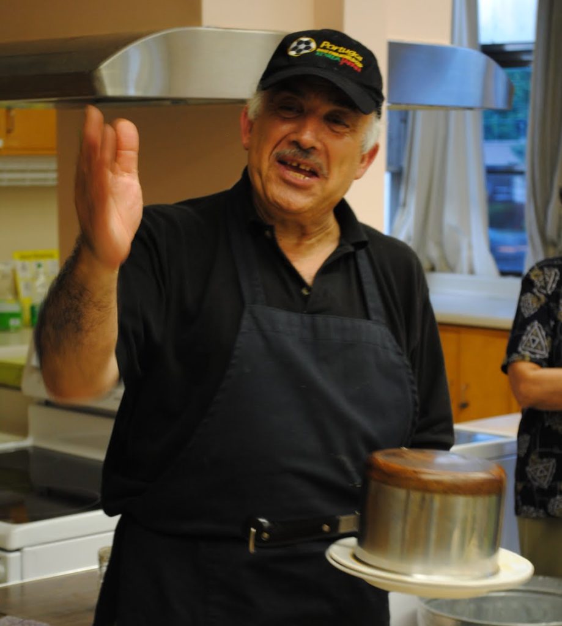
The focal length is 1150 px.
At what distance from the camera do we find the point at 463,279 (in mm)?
5879

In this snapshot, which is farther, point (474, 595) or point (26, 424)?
point (26, 424)

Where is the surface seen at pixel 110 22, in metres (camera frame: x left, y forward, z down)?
(0.36, 2.41, -0.61)

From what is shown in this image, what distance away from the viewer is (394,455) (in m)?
1.29

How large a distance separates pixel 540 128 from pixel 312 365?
4050mm

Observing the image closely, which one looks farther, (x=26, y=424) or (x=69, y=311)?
(x=26, y=424)

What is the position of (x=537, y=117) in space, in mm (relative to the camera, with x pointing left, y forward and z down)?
(-1185, 5293, -904)

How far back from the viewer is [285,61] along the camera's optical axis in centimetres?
151

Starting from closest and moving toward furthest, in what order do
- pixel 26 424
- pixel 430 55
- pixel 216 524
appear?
pixel 216 524 → pixel 430 55 → pixel 26 424

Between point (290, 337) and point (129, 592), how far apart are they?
396mm

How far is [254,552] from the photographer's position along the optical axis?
57.9 inches

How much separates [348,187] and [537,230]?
391 centimetres

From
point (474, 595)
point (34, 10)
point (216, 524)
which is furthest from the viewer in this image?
point (34, 10)

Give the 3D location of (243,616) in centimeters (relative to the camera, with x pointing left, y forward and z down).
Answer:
(5, 148, 39)

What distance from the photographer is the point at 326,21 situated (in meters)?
2.37

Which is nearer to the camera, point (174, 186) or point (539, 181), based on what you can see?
point (174, 186)

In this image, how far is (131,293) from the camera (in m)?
1.41

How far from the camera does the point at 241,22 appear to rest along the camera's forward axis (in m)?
2.25

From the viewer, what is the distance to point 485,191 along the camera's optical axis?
579 centimetres

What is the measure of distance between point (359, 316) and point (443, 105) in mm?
792

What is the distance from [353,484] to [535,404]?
896 millimetres

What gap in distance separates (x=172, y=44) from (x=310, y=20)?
724 mm

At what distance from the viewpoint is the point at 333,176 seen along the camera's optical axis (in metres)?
1.53
